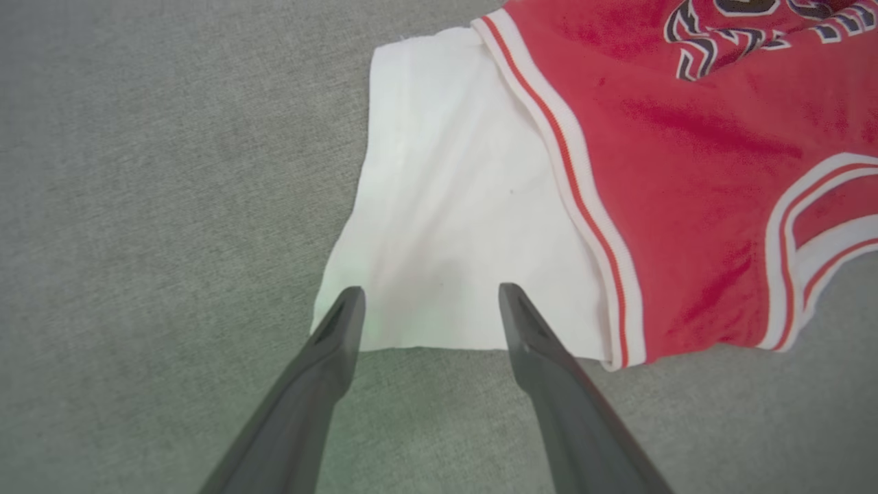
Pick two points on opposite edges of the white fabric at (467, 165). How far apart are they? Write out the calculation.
True size ≈ 15.2 cm
Opposite edges: (460, 348), (473, 31)
Size in the image = √((473 − 460)² + (348 − 31)²) = 317 px
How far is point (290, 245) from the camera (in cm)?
14.2
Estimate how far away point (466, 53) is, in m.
0.16
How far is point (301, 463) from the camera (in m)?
0.06
